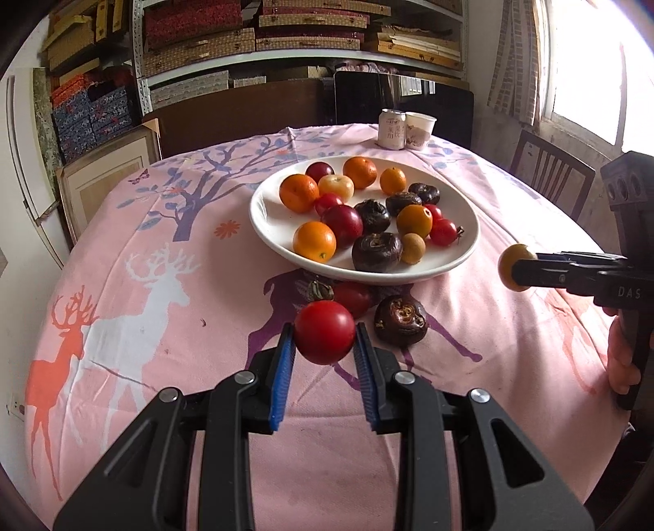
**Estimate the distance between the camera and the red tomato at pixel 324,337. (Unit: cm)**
10.5 centimeters

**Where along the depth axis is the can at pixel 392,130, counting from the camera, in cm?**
48.0 centimeters

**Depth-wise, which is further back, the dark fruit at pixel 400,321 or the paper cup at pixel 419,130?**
the paper cup

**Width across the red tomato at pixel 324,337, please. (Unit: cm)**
2.8 centimeters

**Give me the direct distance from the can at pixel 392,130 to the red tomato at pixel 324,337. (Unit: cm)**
52.6 centimeters

